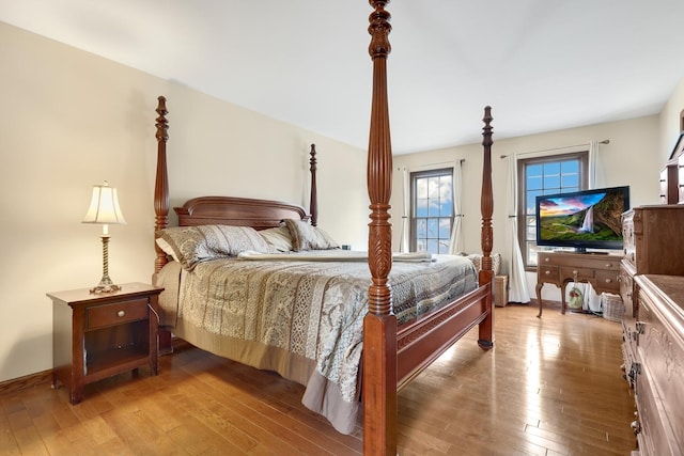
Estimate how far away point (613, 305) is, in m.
3.75
